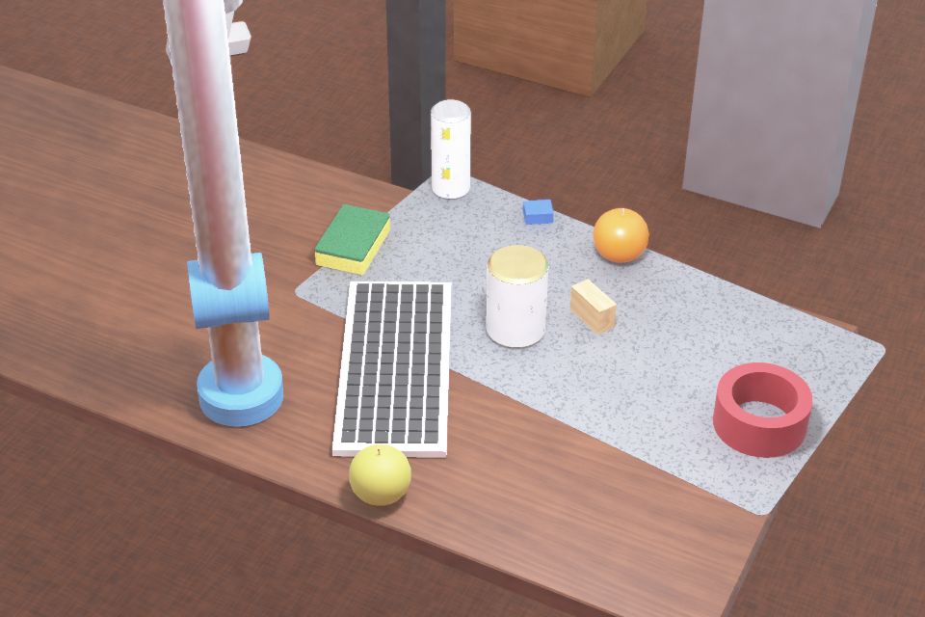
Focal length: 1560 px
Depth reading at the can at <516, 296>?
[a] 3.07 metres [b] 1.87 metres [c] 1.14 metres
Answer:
[b] 1.87 metres
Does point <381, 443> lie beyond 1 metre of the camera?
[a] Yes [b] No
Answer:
[a] Yes
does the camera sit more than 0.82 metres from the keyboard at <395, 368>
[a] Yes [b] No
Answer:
[a] Yes
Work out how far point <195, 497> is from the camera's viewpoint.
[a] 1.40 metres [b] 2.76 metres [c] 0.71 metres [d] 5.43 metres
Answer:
[b] 2.76 metres
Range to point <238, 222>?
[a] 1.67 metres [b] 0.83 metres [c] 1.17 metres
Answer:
[a] 1.67 metres
